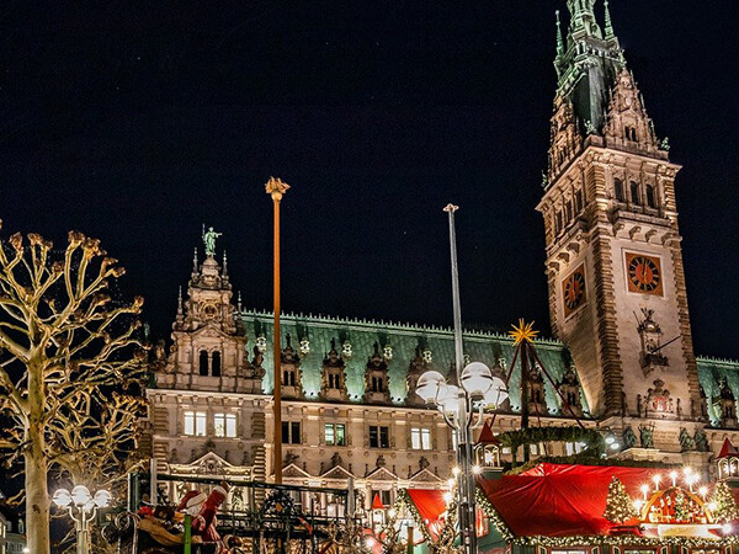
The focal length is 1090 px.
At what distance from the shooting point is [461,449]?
22.7 metres

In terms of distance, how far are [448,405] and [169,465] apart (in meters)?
48.1

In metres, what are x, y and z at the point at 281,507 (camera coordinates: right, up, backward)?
(-2.39, -6.26, -29.60)

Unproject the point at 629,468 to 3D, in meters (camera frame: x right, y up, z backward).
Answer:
(8.57, -6.30, -35.65)

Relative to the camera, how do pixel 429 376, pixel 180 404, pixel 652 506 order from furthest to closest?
pixel 180 404 > pixel 652 506 > pixel 429 376

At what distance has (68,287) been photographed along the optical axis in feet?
118

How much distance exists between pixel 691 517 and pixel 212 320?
45460 millimetres

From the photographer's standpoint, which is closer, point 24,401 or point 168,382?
point 24,401

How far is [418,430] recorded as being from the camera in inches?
3108

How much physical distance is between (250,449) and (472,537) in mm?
51508

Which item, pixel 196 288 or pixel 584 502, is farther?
pixel 196 288

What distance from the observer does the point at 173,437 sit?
70.1 meters

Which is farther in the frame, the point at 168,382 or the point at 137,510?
the point at 168,382

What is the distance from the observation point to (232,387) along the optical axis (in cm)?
7249

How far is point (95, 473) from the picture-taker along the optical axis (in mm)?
53614

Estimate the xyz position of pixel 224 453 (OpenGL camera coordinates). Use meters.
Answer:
(-9.35, -11.43, -70.68)

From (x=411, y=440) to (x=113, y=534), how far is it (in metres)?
55.9

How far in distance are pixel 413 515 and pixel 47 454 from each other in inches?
538

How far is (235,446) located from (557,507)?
135 ft

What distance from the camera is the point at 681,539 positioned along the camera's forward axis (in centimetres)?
3322

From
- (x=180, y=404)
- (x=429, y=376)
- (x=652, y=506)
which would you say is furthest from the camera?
(x=180, y=404)

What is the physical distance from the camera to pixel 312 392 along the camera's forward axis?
254 feet

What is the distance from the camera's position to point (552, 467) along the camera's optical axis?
3499cm
